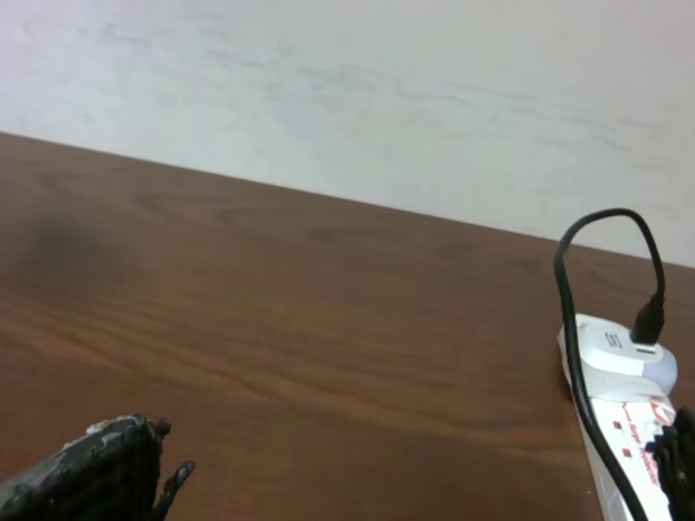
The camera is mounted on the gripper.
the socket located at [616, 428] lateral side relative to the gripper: right
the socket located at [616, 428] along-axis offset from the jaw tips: 0.17 m
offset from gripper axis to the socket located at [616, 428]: 0.13 m right and 0.14 m down
